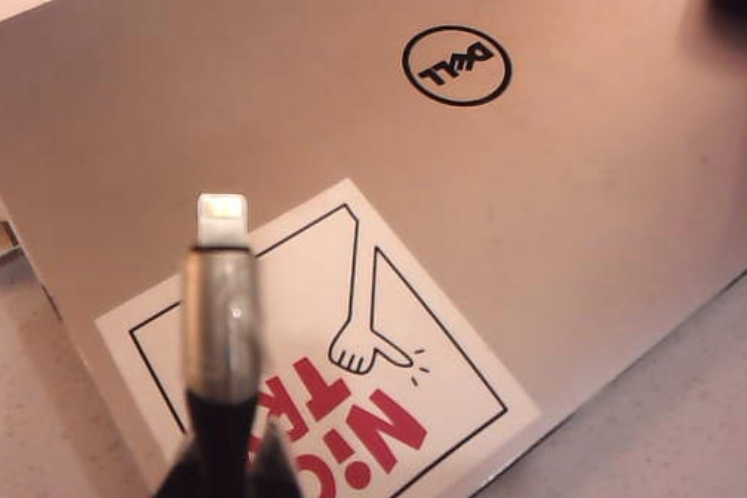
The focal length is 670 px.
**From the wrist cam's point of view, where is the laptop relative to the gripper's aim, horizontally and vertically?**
74 millimeters right, 2 millimeters up

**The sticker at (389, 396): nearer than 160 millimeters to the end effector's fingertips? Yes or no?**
yes

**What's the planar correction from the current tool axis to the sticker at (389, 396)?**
32 millimeters right, 62 millimeters down

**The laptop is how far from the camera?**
258 millimeters

